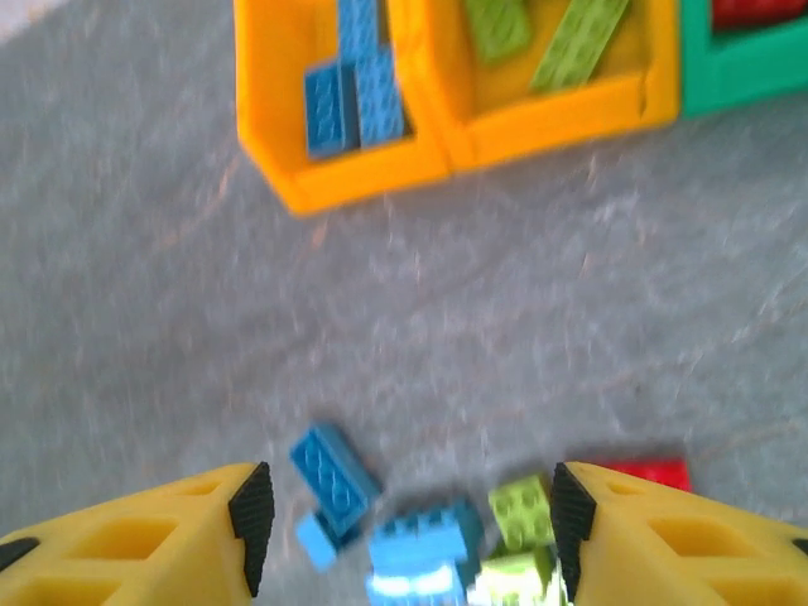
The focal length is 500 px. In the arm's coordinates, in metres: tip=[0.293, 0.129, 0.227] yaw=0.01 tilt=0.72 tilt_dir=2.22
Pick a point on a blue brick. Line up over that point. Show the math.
Blue brick: at (344, 486)
Going straight down, the gripper lands at: (582, 394)
Offset right in the picture ≈ -0.147 m
Offset up in the picture ≈ -0.064 m
Picture right, in the arm's axes = (cos(yaw), sin(yaw)) = (cos(0.01), sin(0.01)) = (1.000, 0.010)
Picture up, in the arm's axes = (-sin(yaw), cos(yaw)) = (-0.010, 1.000)
Move = offset right × picture right + offset up × picture up = -0.147 × (1.000, 0.010) + (-0.064) × (-0.010, 1.000) = (-0.146, -0.065) m
New position = tip + move = (0.293, 0.129) + (-0.146, -0.065) = (0.147, 0.064) m
Length of the move = √((-0.146)² + (-0.065)²) = 0.160 m
Lined up before the move (within 0.02 m)? 0.160 ≥ 0.02, so no
